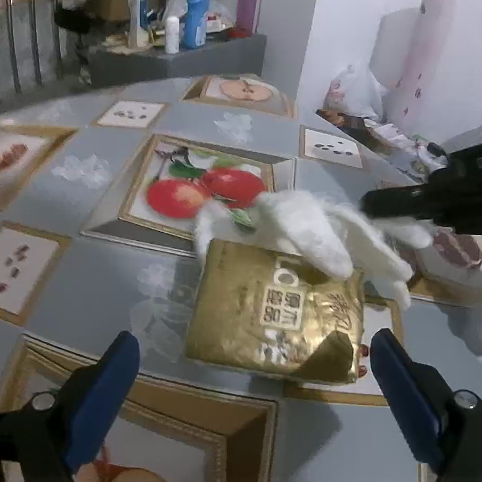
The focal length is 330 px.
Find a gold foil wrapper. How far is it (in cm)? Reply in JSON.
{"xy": [270, 315], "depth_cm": 12.9}
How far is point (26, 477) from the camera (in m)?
0.041
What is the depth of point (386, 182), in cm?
27.9
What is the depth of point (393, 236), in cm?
18.2
